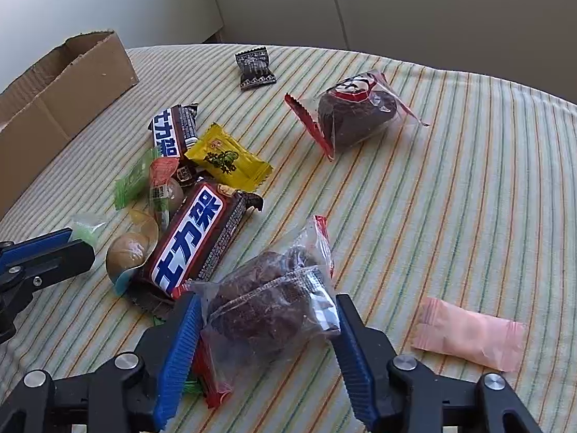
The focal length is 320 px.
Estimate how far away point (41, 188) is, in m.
0.235
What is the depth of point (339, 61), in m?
0.237
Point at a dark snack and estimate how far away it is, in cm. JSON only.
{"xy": [197, 237], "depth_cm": 14.5}
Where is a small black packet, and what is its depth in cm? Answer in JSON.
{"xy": [252, 62], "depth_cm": 24.4}
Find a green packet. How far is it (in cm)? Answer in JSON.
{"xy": [128, 188], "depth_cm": 19.4}
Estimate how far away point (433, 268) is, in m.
0.130
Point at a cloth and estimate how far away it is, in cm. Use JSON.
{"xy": [525, 209], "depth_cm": 13.0}
